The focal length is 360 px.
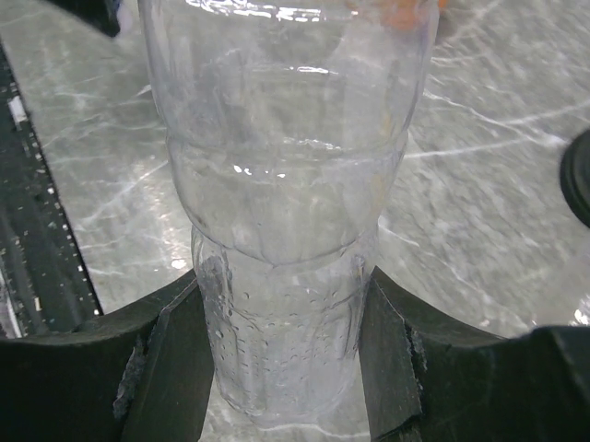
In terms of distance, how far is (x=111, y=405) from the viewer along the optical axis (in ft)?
0.205

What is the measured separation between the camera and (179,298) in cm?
9.6

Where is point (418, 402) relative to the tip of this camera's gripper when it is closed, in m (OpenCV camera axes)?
(0.026, 0.014, -0.085)

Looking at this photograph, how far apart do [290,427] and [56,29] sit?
17.59 inches

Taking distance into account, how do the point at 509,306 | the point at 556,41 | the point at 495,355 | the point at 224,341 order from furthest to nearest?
the point at 556,41
the point at 509,306
the point at 224,341
the point at 495,355

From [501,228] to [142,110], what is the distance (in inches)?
13.88

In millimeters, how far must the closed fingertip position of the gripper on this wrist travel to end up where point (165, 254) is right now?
201

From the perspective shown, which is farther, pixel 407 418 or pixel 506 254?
pixel 506 254

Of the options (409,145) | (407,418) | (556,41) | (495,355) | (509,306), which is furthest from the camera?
(556,41)

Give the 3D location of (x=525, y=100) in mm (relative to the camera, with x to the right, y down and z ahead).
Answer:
(218, -116, 350)

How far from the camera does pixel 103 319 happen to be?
3.28 inches

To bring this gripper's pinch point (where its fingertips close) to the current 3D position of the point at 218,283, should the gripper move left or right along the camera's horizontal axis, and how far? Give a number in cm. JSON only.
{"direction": "left", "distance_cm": 2.1}

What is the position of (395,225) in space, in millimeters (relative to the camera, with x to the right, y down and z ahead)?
(82, 5, 320)

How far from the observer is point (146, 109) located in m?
0.350

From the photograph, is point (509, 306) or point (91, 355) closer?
point (91, 355)

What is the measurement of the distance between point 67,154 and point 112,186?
0.057 meters

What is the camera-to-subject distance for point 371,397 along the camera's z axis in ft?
0.352

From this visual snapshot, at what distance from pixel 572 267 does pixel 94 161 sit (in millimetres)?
441

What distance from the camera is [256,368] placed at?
122 millimetres

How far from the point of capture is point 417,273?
0.310 m

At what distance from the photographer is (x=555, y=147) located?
33.8 centimetres

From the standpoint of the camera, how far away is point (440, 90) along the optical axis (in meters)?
0.353

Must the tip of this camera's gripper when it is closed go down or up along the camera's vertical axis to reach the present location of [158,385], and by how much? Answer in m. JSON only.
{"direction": "down", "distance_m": 0.018}

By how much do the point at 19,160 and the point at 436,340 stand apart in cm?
40.2

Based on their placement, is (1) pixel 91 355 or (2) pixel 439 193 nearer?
(1) pixel 91 355

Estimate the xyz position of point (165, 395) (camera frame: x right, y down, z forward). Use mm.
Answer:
(-32, 41, 83)

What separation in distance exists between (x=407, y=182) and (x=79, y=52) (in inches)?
13.85
